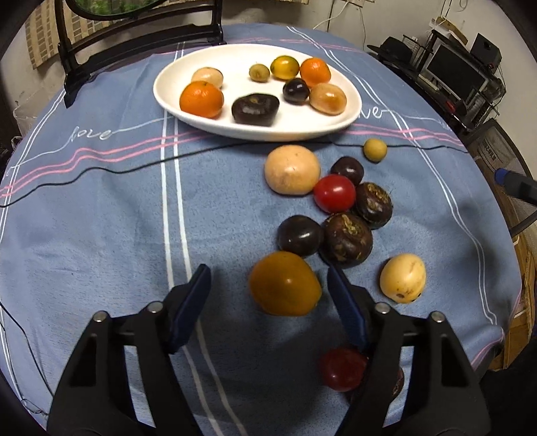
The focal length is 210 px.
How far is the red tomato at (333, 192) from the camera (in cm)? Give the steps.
Real span ≈ 2.9 cm
Edges: (332, 174), (336, 212)
Span in the image = √((336 − 332)² + (212 − 174)²) = 38 px
Depth = focal length × real span / span in the image = 210 × 2.9 / 38 = 16.0 cm
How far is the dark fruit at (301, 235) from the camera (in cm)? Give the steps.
Real span ≈ 3.0 cm
Edges: (278, 228), (321, 242)
Span in the image = √((321 − 278)² + (242 − 228)²) = 45 px
Depth = focal length × real span / span in the image = 210 × 3.0 / 45 = 14.0 cm
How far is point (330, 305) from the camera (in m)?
0.128
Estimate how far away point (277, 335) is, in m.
0.115
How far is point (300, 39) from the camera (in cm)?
36.8
